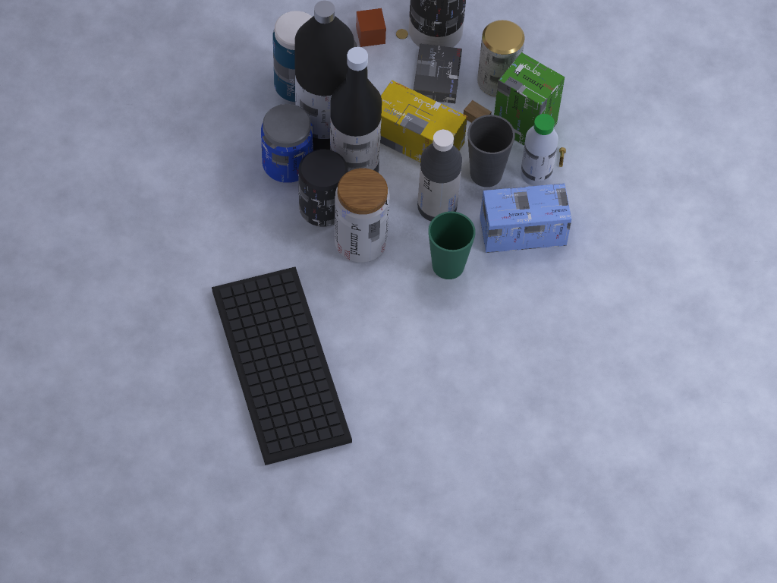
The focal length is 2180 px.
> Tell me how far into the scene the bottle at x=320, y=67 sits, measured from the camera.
10.5 feet.
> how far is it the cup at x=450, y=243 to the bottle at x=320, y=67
1.1 feet.
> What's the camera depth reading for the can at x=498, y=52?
11.0 feet.
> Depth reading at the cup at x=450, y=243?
10.8 feet.
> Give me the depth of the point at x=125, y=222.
10.9 feet.
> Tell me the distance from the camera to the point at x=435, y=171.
10.6 feet.
